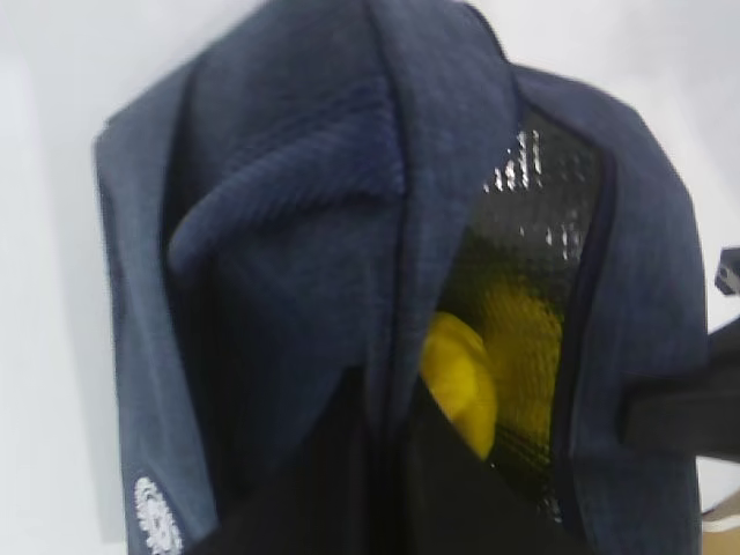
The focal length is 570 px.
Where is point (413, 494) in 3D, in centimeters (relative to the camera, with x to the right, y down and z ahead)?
(0.6, 3.0, 7.4)

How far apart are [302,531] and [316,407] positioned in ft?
0.159

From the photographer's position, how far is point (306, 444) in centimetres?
8.6

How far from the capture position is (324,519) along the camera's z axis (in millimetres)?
67

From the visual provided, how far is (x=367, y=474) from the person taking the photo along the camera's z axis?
0.274 feet

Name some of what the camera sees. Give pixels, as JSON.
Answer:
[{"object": "yellow lemon", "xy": [461, 383]}]

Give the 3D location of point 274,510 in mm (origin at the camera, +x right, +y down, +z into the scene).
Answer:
(-12, 30, 69)

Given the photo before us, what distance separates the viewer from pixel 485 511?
0.069 m

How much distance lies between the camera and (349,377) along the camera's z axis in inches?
4.19

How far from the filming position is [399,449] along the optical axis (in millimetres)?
87

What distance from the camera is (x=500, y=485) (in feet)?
0.250

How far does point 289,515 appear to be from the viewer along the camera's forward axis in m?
0.068
